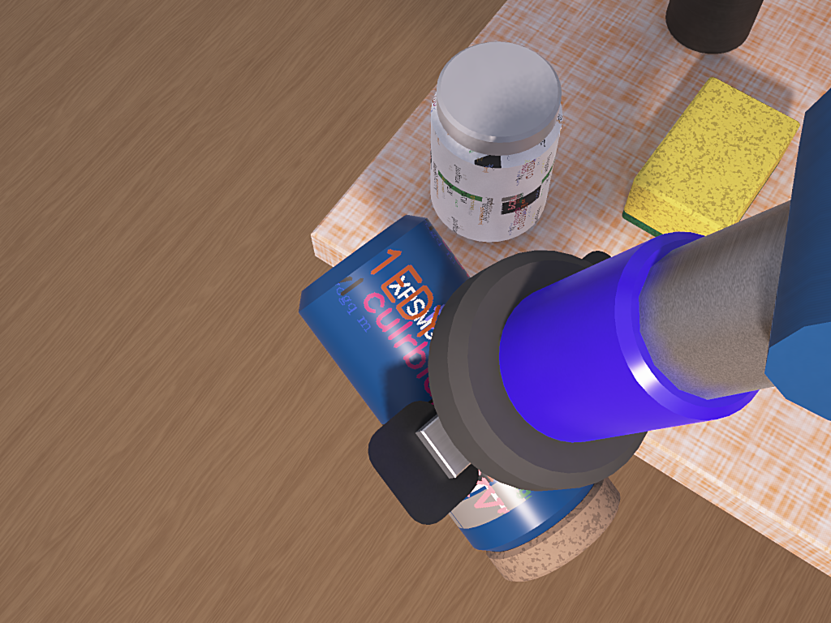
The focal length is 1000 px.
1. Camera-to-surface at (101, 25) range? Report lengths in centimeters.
178
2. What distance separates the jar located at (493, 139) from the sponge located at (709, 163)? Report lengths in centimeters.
14
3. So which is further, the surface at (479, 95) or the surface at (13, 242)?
surface at (13, 242)
